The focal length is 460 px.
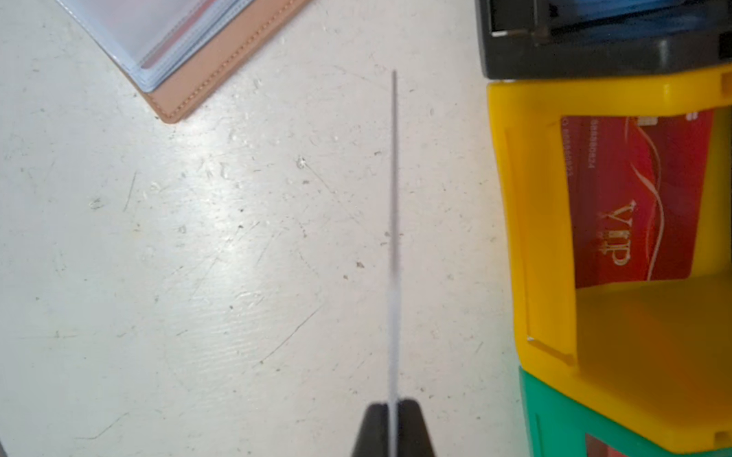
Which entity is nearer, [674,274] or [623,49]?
[623,49]

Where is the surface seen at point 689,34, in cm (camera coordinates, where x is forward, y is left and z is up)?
(10.9, -8.5, 4.7)

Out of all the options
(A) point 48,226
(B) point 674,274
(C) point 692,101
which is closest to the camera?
(C) point 692,101

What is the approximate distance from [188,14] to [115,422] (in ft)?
0.701

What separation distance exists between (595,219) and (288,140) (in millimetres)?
141

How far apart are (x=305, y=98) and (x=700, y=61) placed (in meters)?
0.146

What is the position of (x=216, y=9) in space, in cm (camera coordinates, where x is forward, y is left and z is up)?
(17.8, 5.9, 8.2)

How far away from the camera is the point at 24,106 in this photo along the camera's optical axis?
0.697 ft

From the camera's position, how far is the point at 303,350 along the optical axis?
252 millimetres

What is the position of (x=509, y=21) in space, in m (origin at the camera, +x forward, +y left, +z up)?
(0.148, -0.050, 0.067)

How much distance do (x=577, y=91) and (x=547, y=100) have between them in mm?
11

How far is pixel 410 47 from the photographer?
7.40 inches

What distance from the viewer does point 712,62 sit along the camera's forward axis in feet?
0.363

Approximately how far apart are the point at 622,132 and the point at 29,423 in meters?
0.337

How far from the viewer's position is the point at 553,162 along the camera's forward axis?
0.157m

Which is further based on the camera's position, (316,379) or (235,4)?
(316,379)

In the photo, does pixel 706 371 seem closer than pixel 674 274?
Yes

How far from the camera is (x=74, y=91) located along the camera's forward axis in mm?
208

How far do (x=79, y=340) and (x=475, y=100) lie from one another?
0.231 metres

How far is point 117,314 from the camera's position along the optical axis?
9.89 inches

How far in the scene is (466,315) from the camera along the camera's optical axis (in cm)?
23.7

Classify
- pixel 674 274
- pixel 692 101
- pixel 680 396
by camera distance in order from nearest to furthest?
1. pixel 692 101
2. pixel 680 396
3. pixel 674 274

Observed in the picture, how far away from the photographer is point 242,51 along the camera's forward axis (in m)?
0.189
